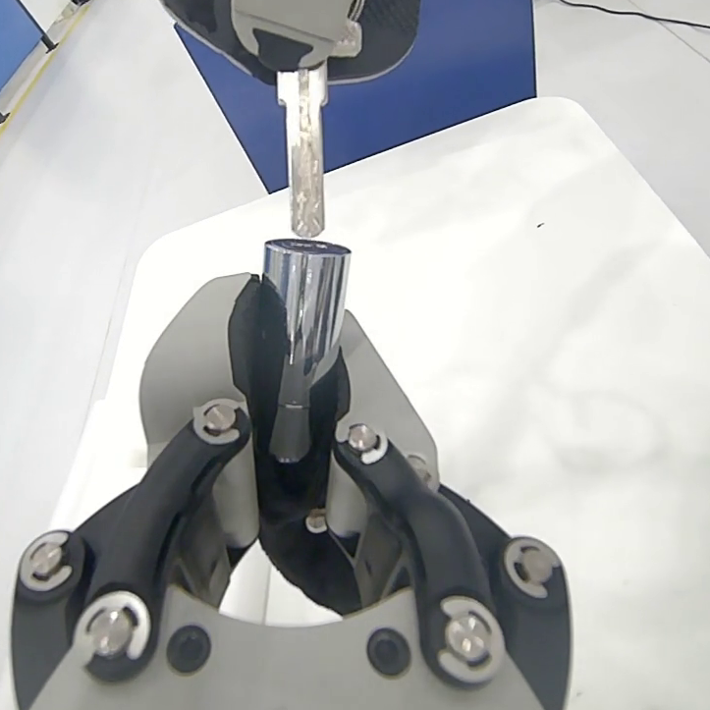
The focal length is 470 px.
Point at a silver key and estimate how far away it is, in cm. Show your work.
Position in the image: (303, 89)
Edges: (301, 70), (301, 237)
Size in pixels = 237 − 70 = 167 px
Real size ≈ 3.4 cm
Distance from the camera = focal length × real size ÷ size in pixels = 470 × 3.4 ÷ 167 = 9.6 cm
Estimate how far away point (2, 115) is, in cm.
376.4
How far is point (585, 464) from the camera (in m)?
0.317
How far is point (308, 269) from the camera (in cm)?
9.8
